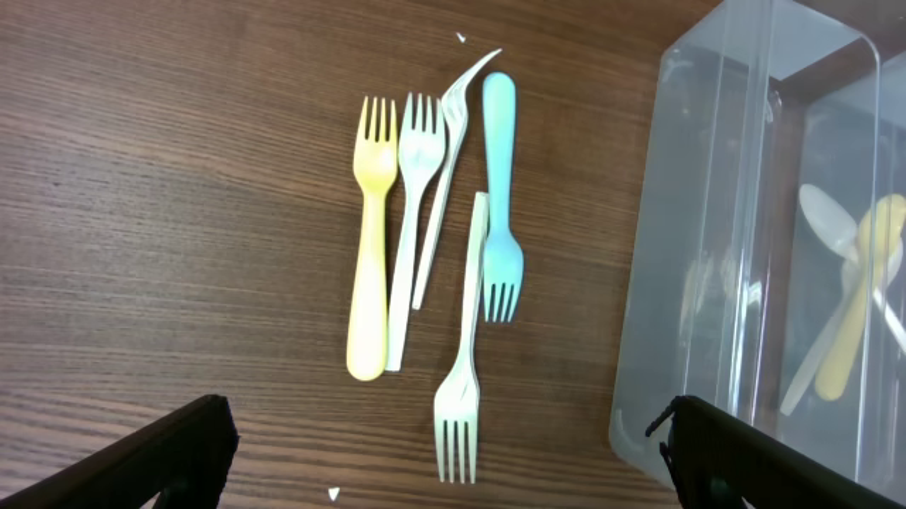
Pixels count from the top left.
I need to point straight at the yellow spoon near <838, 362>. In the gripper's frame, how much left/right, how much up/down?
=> Right: 11.5 inches, then down: 6.0 inches
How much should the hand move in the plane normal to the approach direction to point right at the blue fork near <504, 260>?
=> Right: 1.2 inches, then down: 2.0 inches
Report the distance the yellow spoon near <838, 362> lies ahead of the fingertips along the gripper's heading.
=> 8.0 inches
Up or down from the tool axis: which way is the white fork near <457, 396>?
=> Down
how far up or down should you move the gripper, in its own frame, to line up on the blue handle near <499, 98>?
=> Up: 1.3 inches
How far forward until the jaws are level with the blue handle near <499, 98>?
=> 9.3 inches
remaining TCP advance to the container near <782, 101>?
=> 12.0 inches
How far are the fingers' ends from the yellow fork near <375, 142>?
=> 8.2 inches
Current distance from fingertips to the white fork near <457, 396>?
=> 6.9 inches
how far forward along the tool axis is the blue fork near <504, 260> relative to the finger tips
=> 6.8 inches
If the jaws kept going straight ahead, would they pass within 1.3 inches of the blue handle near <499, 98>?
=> No
